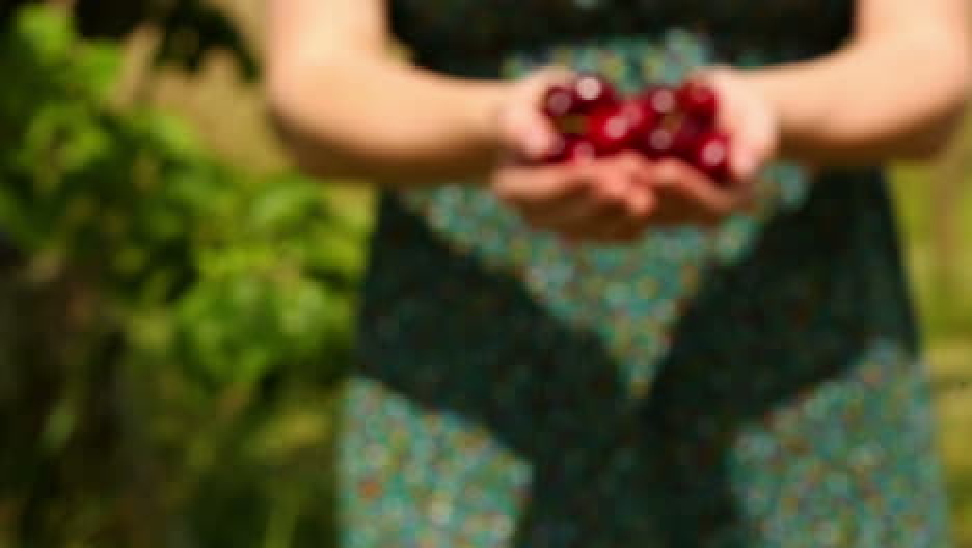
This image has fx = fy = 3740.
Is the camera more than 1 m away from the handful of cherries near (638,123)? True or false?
True.
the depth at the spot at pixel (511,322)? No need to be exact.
Somewhere near 2.5 m.
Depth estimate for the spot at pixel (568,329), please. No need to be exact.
About 2.5 m from the camera.
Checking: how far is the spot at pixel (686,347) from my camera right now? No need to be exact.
It's about 2.5 m away.
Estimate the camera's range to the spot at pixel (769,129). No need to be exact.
It's about 2.2 m away.
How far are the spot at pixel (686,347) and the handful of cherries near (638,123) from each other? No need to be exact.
Roughly 0.3 m.
